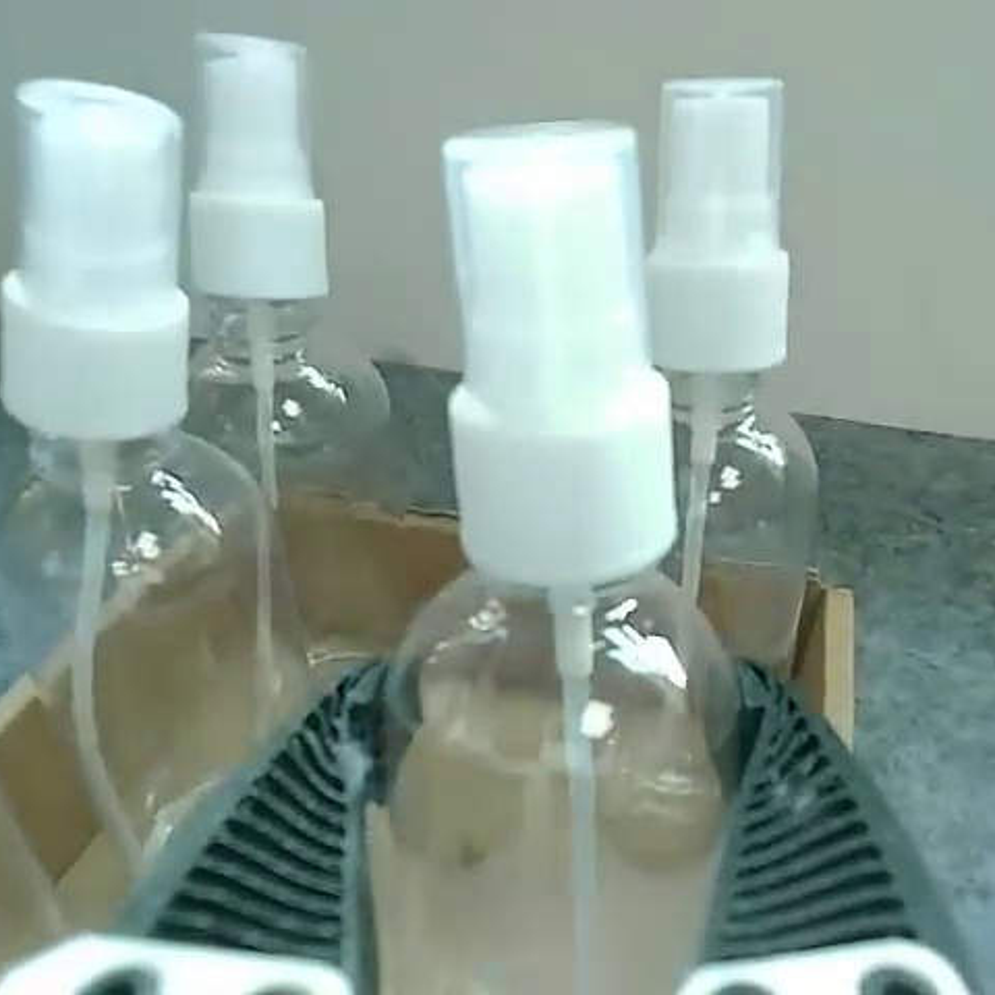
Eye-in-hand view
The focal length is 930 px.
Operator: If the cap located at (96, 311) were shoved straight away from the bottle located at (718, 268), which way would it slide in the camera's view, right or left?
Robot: Left.
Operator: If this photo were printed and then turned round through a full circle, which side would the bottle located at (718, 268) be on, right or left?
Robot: Right.
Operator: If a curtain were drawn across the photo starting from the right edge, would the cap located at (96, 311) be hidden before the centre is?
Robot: No.
